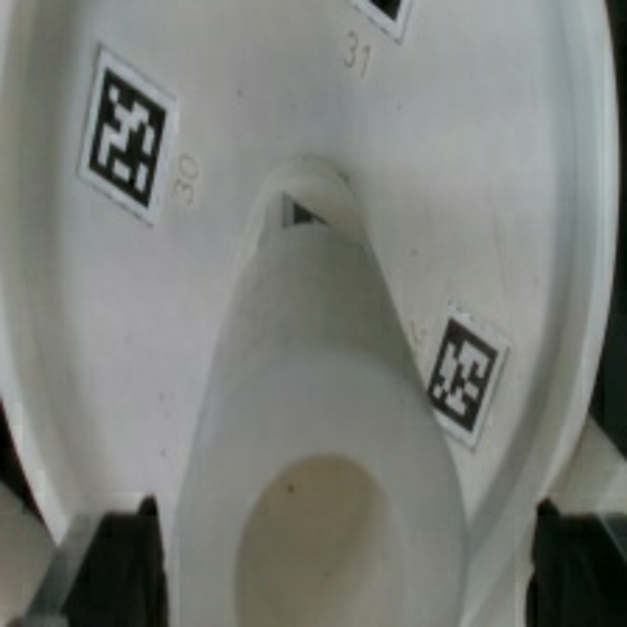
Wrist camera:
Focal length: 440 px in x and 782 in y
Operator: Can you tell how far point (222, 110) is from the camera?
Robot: Around 5.6in
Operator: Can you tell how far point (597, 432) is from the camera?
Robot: Around 6.1in
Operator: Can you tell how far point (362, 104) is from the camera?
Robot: Around 5.6in
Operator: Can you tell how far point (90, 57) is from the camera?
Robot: Around 5.4in
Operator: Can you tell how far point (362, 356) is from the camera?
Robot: Around 2.3in
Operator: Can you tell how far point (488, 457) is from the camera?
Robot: Around 6.5in
